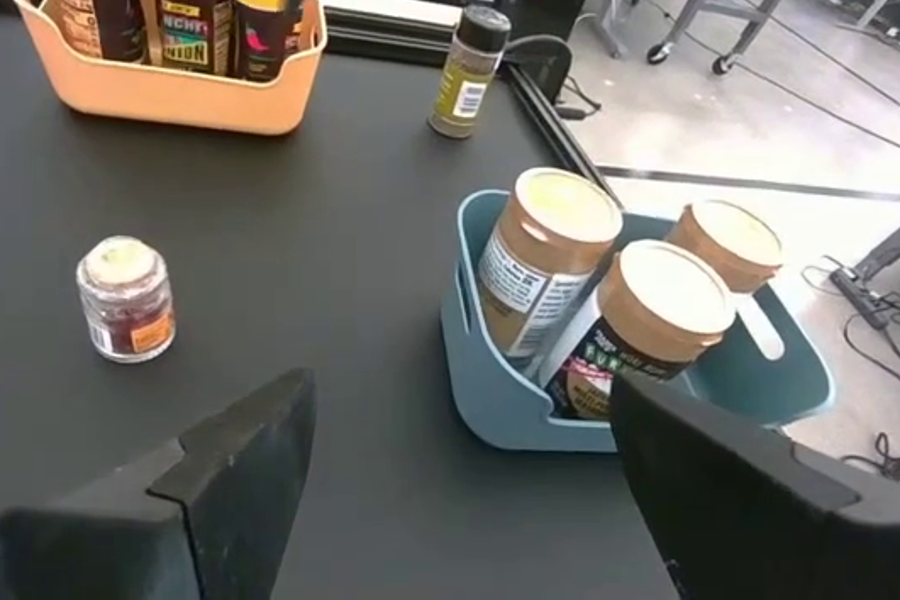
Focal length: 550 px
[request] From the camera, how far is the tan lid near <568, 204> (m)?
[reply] 0.279 metres
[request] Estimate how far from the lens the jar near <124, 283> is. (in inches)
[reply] 9.8 inches
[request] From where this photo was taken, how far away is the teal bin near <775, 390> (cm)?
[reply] 31.8 centimetres
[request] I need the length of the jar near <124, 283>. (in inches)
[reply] 2.5 inches
